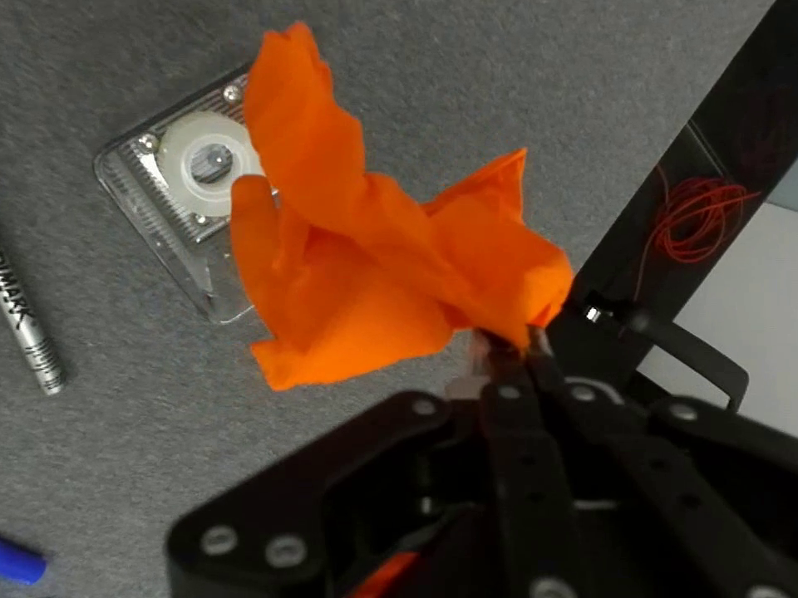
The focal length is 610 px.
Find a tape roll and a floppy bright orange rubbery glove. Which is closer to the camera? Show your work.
Tape roll: pixel (203, 129), depth ~ 32.1 cm
Floppy bright orange rubbery glove: pixel (366, 301), depth ~ 16.2 cm
Comparison: 16.2 < 32.1
Answer: floppy bright orange rubbery glove
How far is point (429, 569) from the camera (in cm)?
8.3
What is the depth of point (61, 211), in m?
0.316
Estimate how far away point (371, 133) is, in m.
0.377
